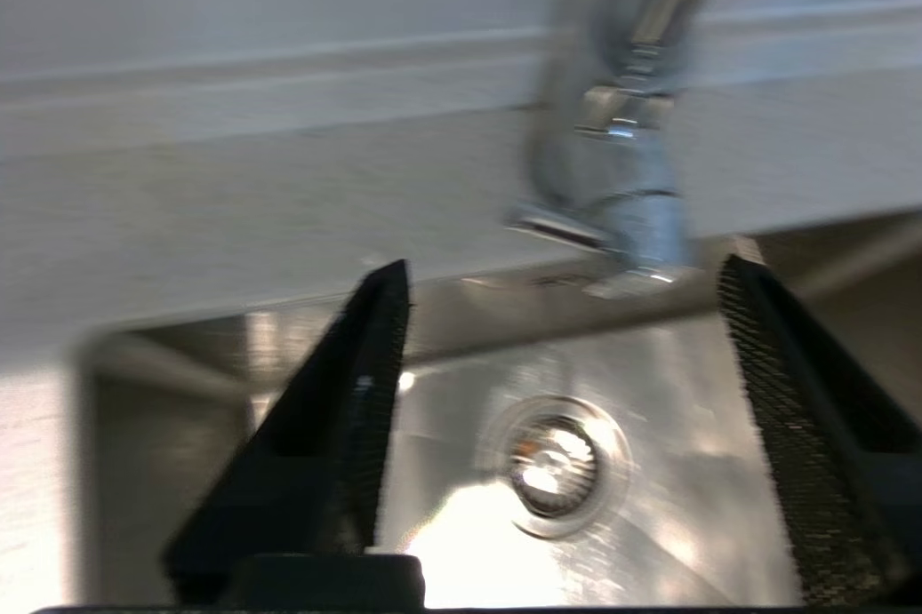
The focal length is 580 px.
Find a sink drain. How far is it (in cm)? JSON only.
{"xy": [555, 448], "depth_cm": 52.3}
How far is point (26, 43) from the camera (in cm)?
23.7
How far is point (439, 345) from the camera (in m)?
0.463
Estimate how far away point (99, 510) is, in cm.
27.7
